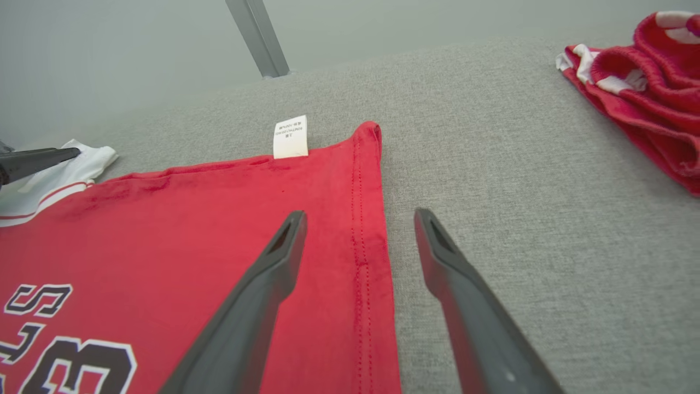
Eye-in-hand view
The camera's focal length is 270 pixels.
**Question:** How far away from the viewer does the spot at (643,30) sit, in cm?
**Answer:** Around 17.0 cm

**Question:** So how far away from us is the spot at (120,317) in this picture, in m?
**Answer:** Around 0.158 m

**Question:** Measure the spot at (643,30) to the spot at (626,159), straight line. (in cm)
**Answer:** Around 9.8 cm

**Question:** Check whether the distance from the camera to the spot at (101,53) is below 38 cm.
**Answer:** No

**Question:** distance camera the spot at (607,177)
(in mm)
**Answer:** Around 151 mm

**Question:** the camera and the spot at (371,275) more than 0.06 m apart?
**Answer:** Yes

